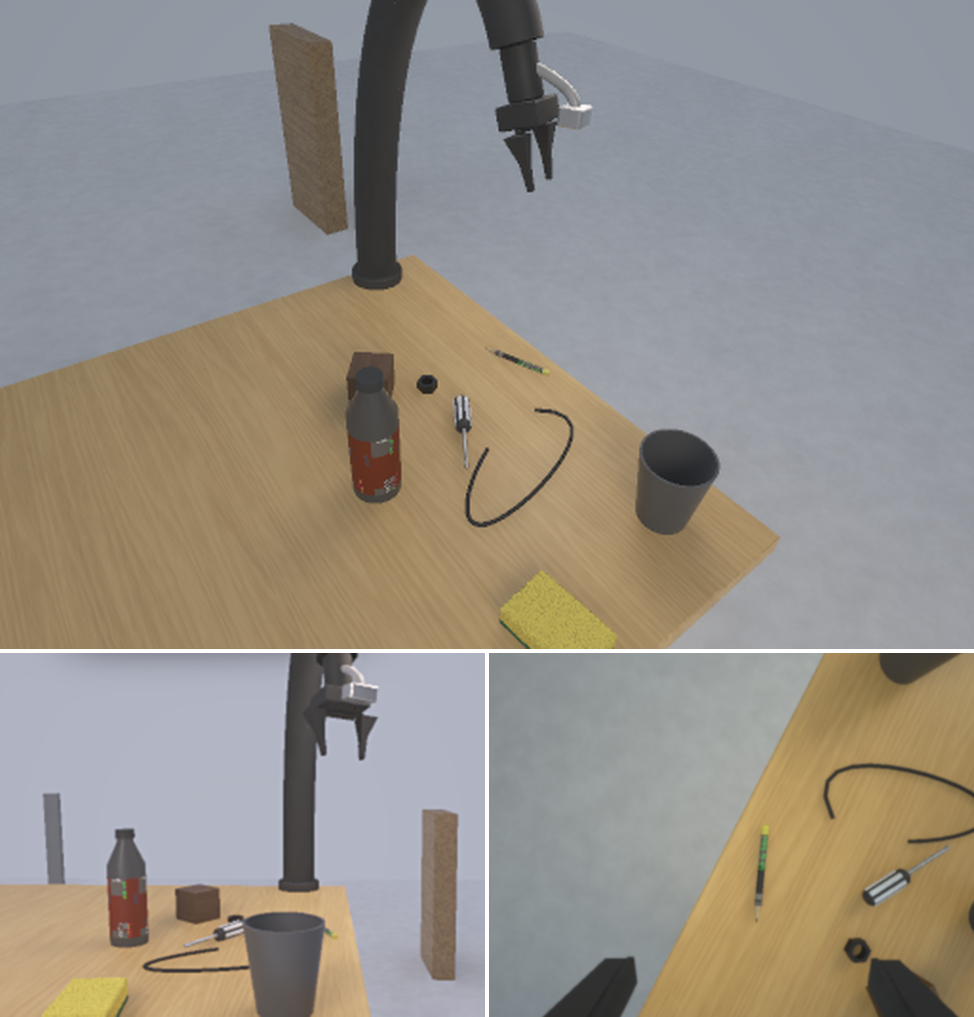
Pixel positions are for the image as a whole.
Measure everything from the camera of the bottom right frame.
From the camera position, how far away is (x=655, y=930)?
106.5 centimetres

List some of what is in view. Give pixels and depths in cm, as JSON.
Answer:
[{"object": "screwdriver", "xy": [894, 881], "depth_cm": 34.4}, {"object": "pencil", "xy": [760, 869], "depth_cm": 35.0}, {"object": "nut", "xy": [862, 952], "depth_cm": 35.3}]

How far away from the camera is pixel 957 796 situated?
0.375 meters

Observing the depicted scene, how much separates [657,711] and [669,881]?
58.5 centimetres

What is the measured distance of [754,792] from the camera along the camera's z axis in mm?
363

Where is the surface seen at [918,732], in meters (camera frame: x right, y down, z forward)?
(0.238, -0.131, 0.376)

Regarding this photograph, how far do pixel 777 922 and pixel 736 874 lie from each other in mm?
75

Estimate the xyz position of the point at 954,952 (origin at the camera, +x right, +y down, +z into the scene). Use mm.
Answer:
(284, 150, 365)

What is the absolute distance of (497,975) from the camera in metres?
1.037

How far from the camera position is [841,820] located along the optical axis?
1.201 feet

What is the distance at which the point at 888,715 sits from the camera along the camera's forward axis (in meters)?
0.376

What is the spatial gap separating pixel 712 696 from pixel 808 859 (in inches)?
36.44

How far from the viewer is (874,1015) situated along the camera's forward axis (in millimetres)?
356

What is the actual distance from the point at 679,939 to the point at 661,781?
0.820m

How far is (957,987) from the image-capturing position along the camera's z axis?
0.363 meters

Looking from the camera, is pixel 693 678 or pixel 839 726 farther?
pixel 693 678
